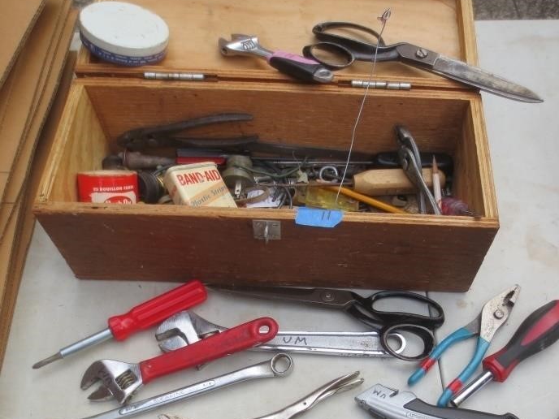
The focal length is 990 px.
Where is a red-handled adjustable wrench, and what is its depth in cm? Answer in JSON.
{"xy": [173, 362], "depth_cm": 105.2}
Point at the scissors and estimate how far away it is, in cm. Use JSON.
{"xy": [407, 54], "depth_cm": 115.6}
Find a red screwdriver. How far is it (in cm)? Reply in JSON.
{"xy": [138, 317], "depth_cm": 108.1}
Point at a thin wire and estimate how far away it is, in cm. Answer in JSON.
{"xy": [365, 95], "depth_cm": 114.2}
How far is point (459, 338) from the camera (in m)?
1.097
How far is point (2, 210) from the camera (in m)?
1.104
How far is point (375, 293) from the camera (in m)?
1.119
